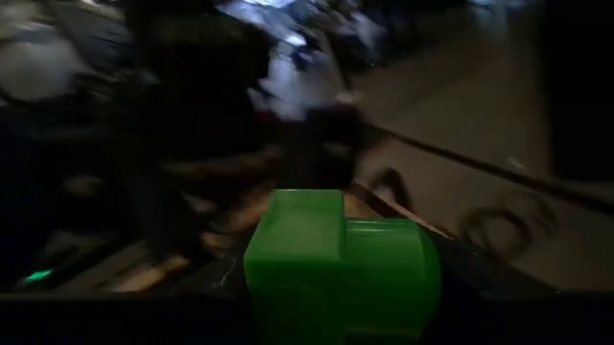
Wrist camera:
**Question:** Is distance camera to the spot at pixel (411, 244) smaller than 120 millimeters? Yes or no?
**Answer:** yes

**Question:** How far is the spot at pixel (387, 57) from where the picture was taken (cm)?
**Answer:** 464.5

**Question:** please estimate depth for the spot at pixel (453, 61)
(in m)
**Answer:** 3.657

